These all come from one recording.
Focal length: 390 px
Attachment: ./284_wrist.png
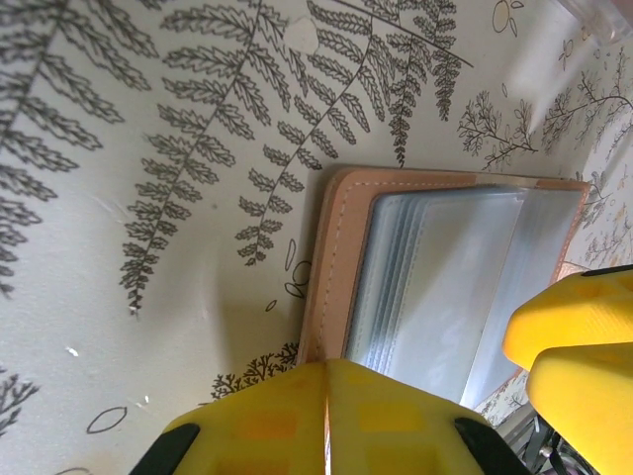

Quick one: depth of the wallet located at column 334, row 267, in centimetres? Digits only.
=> 8
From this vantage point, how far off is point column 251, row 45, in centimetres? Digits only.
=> 6
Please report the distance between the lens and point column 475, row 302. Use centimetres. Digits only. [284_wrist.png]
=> 13
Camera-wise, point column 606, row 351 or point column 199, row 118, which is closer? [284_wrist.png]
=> point column 199, row 118
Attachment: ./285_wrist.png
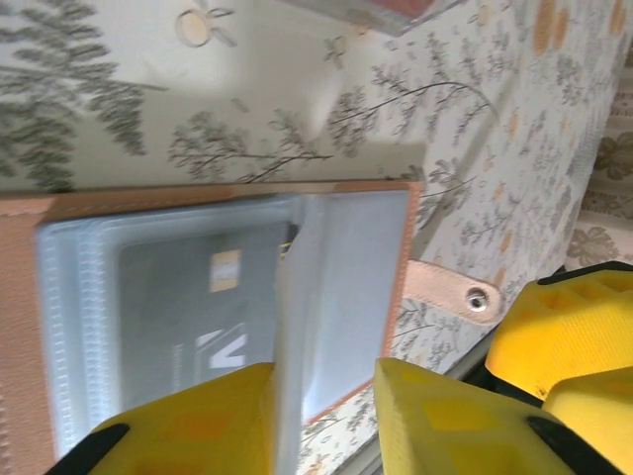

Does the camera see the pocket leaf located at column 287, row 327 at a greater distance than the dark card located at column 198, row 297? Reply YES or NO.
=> YES
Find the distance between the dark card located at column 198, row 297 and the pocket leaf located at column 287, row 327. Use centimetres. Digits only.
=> 4
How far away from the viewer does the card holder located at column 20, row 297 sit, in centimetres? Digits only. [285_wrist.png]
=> 8
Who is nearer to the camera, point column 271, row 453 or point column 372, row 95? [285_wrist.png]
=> point column 271, row 453
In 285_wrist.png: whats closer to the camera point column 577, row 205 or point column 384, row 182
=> point column 384, row 182
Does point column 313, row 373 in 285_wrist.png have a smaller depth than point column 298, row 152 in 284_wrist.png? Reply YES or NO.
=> NO
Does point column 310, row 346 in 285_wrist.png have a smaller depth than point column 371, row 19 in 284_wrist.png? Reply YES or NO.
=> NO
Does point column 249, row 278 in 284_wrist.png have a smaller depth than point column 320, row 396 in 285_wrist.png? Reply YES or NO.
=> YES
